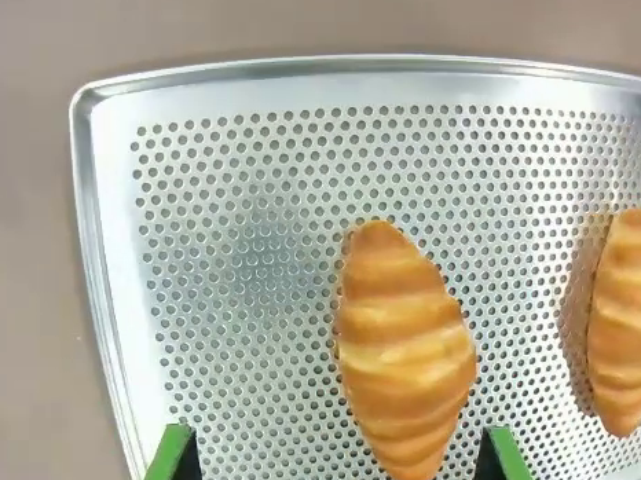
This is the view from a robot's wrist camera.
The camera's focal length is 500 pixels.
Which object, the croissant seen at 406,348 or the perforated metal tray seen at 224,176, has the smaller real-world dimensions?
The croissant
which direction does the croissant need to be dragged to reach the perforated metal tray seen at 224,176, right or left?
Left
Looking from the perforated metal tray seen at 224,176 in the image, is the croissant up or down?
Down
